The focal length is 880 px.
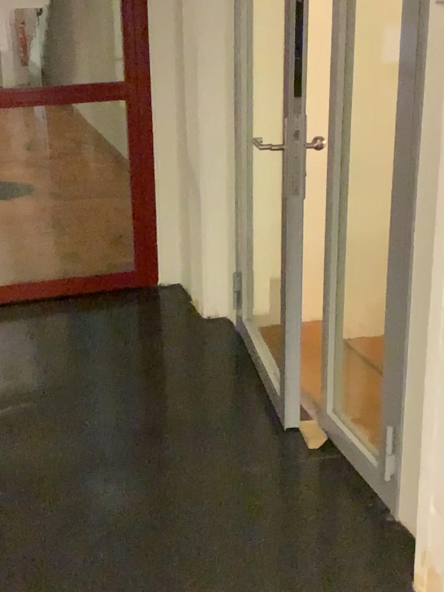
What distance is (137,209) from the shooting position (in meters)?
4.56

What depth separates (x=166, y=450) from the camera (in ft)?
10.3

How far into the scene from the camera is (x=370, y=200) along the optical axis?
10.1ft

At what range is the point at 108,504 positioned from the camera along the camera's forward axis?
282 centimetres

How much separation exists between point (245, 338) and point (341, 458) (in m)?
1.08

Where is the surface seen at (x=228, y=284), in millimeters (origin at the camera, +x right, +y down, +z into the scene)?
(32, -57, 4191)

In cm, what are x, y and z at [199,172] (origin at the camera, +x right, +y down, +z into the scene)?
(-11, -60, 426)

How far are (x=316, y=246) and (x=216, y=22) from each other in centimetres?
137

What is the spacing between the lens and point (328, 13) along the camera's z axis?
2808 millimetres

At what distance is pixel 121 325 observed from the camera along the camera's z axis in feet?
14.0

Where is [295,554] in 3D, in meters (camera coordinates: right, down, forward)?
(0.21, 0.74, 2.57)

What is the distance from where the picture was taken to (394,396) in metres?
2.71

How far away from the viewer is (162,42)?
169 inches

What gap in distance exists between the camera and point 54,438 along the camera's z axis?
127 inches
